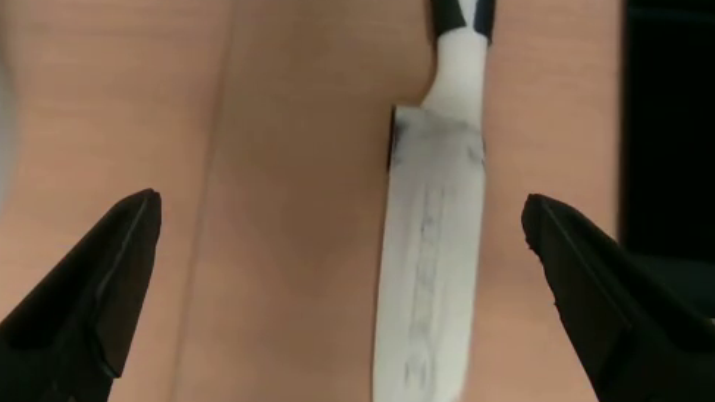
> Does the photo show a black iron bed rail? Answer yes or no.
no
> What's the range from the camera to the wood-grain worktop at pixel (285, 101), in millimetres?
252
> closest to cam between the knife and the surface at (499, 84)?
knife
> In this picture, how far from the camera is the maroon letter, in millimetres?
not in the image
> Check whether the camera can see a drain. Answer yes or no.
no
